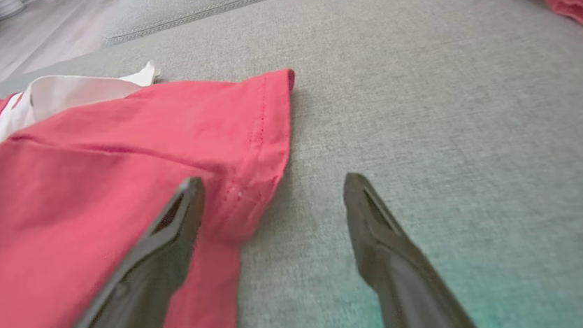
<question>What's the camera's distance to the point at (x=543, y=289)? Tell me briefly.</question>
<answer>The point at (x=543, y=289) lies at roughly 10.0 centimeters from the camera.</answer>
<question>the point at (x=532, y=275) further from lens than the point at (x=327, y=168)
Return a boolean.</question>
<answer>false</answer>
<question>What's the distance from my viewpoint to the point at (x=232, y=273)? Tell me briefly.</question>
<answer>The point at (x=232, y=273) sits 11.7 centimeters from the camera.</answer>
